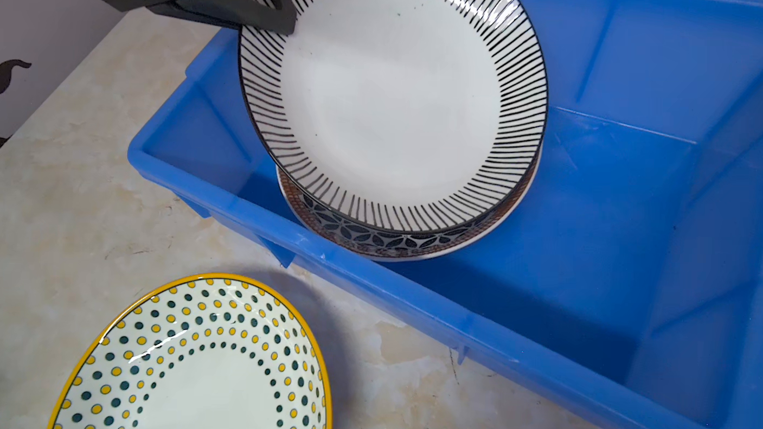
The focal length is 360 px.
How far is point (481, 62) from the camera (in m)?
0.261
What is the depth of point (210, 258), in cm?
32.7
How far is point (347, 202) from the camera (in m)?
0.235
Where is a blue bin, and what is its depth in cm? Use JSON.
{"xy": [621, 299], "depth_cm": 24.2}
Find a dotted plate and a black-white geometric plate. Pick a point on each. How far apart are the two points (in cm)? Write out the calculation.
Dotted plate: pixel (198, 389), depth ≈ 28.0 cm
Black-white geometric plate: pixel (397, 100), depth ≈ 25.9 cm
Offset across the image ≈ 25.0 cm
Depth offset = 28.0 - 25.9 = 2.1 cm
Distance = √(offset across the image² + depth offset²) = √(25.0² + 2.1²) = 25.1 cm
